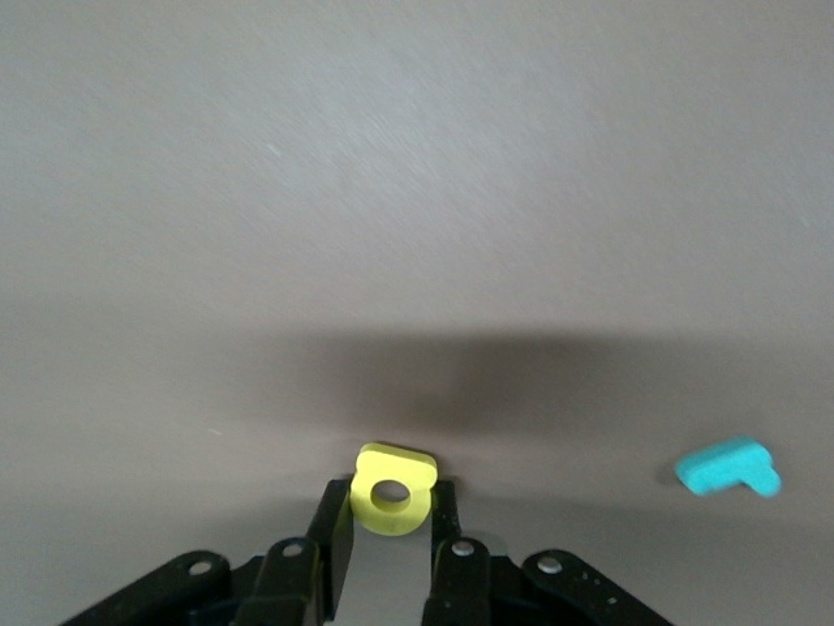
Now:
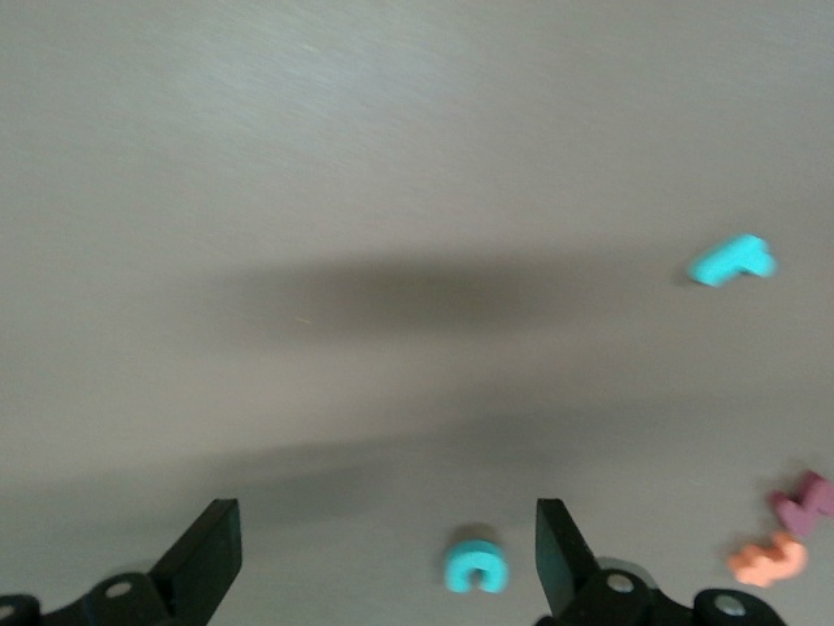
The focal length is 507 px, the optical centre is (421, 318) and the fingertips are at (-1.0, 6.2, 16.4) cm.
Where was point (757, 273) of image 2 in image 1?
[756, 490]
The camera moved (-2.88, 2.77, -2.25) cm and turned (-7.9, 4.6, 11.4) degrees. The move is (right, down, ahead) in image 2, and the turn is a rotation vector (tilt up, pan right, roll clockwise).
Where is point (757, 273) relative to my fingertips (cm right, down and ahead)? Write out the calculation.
Same point in image 1: (756, 490)
Lens distortion: small
With the camera's turn undone = (756, 490) rotated by (7.9, -4.6, -11.4) degrees = (711, 350)
Parallax in y = 350 - 273 = 77 px
Pixels from centre = 350 - 318 = 32 px
Depth = (focal length * move down - pixels from centre * move ahead) / parallax = (507 * 2.77 - 32 * (-2.25)) / 77 = (1404.39 - (-72)) / 77 = 1476.39 / 77 = 19.2 cm
Right of the camera = (x - centre x) * depth / focal length = (757 - 421) * 19.2 / 507 = 12.7 cm
Down from the camera = (y - centre y) * depth / focal length = (273 - 318) * 19.2 / 507 = -1.7 cm
Offset = (right, down, depth) - fingertips = (12.7, -1.7, 19.2) - (-1.0, 6.2, 16.4) = (13.7, -7.9, 2.8) cm
Between the fingers? no
